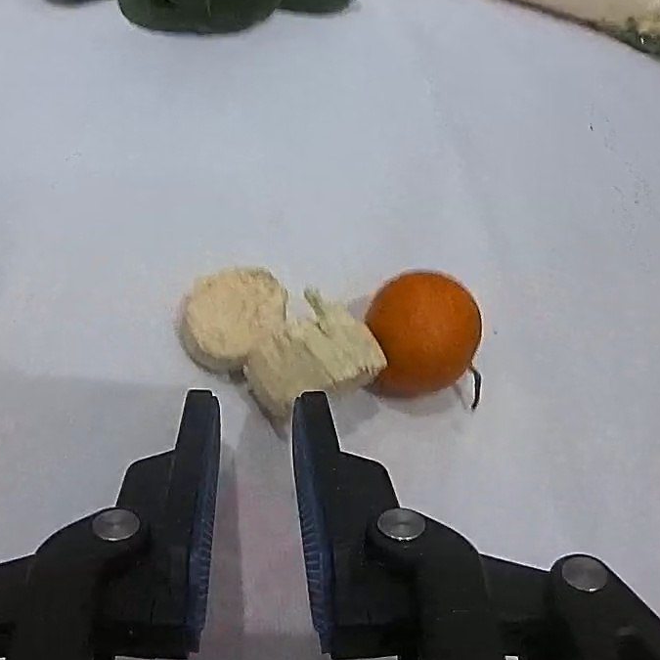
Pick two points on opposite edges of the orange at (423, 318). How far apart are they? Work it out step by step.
Real size ≈ 3.2 cm
Edges: (419, 397), (426, 271)
Size in pixels = √((426 − 419)² + (397 − 271)²) = 126 px
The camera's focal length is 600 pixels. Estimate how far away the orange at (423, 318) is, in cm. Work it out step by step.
Distance from the camera = focal length × real size / size in pixels = 600 × 3.2 / 126 = 15.2 cm
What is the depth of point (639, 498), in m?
0.142
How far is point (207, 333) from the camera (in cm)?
15.1
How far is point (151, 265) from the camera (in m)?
0.174
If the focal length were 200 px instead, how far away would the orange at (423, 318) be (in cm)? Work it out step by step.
Distance from the camera = focal length × real size / size in pixels = 200 × 3.2 / 126 = 5.1 cm
